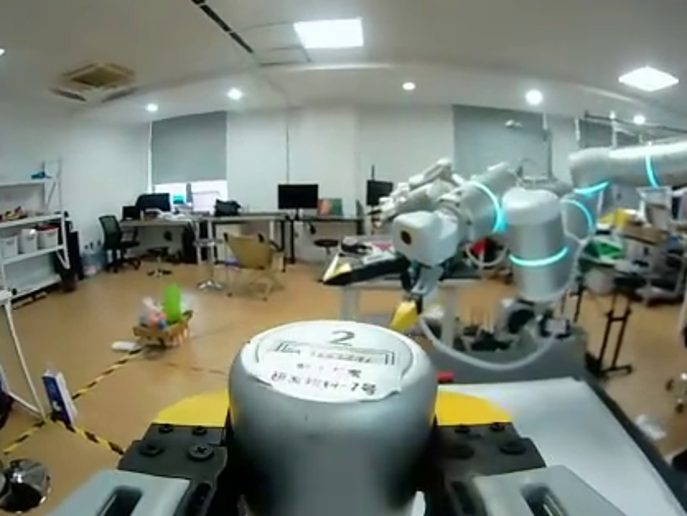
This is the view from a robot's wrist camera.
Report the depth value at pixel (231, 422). About 8.3 cm.
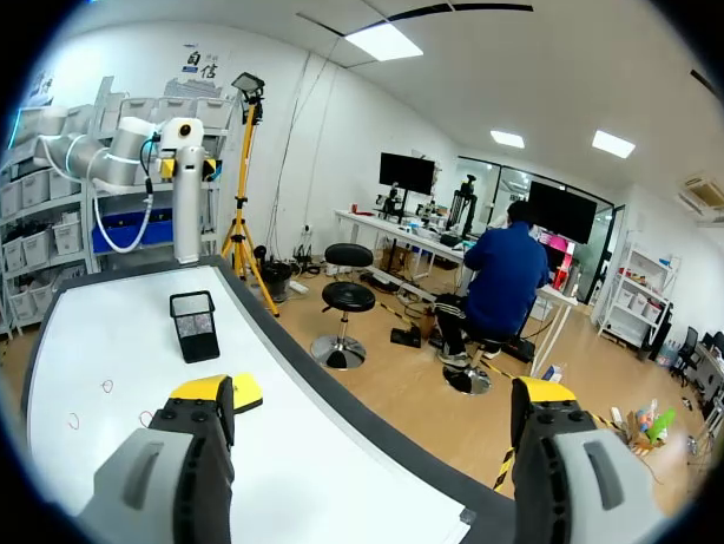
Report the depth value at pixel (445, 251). About 173.0 cm.
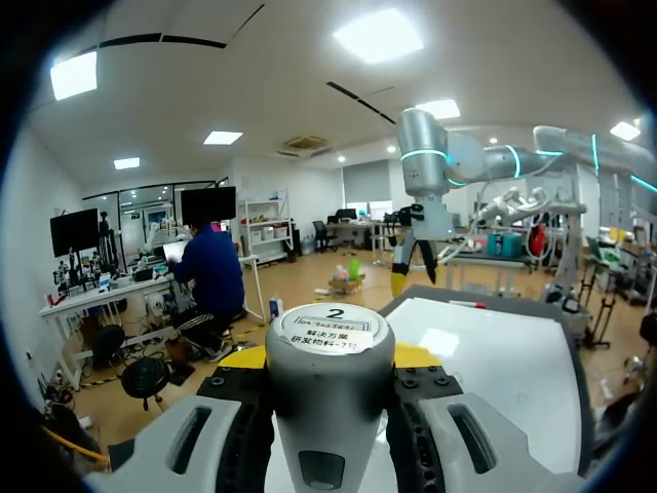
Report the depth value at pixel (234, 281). About 145.7 cm.
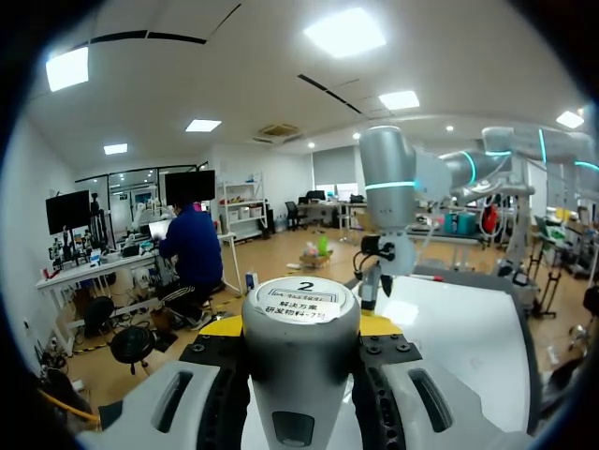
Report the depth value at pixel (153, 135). About 274.5 cm.
